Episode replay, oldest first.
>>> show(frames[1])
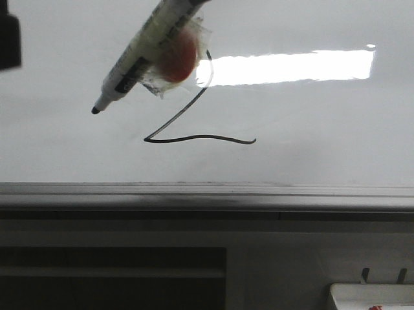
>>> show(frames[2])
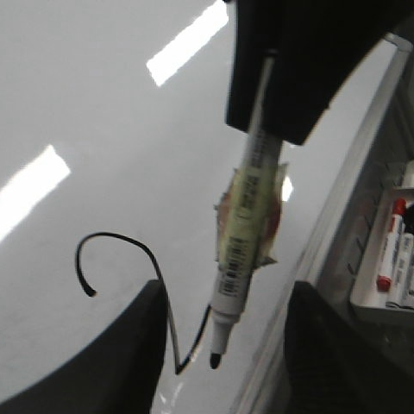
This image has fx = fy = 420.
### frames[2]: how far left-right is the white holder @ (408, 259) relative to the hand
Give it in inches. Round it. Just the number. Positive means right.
8

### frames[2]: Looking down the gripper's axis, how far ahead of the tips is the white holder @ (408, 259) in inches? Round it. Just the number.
12

